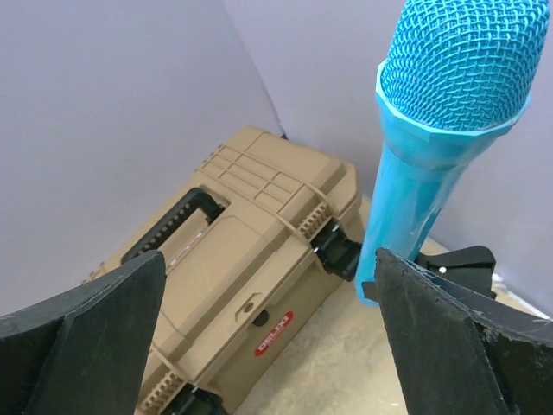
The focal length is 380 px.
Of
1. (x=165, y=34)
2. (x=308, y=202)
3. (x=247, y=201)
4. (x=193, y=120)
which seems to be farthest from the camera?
(x=193, y=120)

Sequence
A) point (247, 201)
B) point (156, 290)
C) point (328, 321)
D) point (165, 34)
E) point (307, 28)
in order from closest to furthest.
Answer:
1. point (156, 290)
2. point (247, 201)
3. point (307, 28)
4. point (328, 321)
5. point (165, 34)

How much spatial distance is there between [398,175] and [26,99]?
2.064 feet

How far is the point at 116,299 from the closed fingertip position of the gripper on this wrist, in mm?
62

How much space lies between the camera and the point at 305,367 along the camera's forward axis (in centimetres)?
54.9

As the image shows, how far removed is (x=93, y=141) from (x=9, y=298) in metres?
0.358

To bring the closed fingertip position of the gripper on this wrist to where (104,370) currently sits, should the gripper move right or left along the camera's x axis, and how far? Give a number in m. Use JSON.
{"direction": "left", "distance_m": 0.038}

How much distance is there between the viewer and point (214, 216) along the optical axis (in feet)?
1.620

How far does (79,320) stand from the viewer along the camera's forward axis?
8.0 centimetres

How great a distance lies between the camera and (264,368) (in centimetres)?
55.7

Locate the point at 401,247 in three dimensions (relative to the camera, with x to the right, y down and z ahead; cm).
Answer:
(6.4, 2.1, 19.4)

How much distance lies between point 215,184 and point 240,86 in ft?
1.043

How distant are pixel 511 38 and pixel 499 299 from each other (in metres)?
0.502

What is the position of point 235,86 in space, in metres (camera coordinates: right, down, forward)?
(-0.083, -0.245, 0.759)

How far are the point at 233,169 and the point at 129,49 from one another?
291 mm

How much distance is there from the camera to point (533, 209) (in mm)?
418

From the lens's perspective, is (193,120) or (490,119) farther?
(193,120)

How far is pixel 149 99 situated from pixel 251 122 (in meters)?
0.230

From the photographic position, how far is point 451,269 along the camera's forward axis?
0.234m

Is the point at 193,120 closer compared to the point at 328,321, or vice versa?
the point at 328,321

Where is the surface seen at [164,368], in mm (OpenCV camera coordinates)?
(-122, 176, 402)

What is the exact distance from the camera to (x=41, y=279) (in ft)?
2.385

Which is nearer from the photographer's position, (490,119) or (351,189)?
(490,119)

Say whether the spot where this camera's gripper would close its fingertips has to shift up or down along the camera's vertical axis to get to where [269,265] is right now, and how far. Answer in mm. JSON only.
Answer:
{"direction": "down", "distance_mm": 41}

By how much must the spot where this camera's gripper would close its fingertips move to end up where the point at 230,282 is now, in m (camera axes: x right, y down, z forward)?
(-0.048, 0.057, 0.280)

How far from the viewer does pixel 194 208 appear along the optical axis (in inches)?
18.40

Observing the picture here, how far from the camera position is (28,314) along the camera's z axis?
0.265 ft
